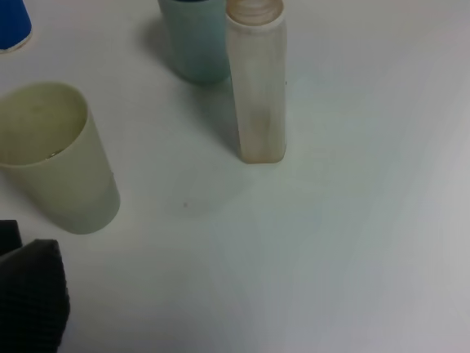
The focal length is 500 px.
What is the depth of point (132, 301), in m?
0.34
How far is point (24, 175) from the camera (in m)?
0.29
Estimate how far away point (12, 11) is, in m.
0.47
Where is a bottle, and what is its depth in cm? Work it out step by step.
Pixel: (257, 82)
Edges: (230, 70), (285, 69)
Apparent size = √((285 − 230)² + (70 − 69)²) = 55 px
Physical size ≈ 3.9 cm
Depth = focal length × physical size ÷ apparent size = 500 × 3.9 ÷ 55 = 35.5 cm
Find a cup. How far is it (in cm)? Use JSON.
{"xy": [52, 161], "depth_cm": 28.9}
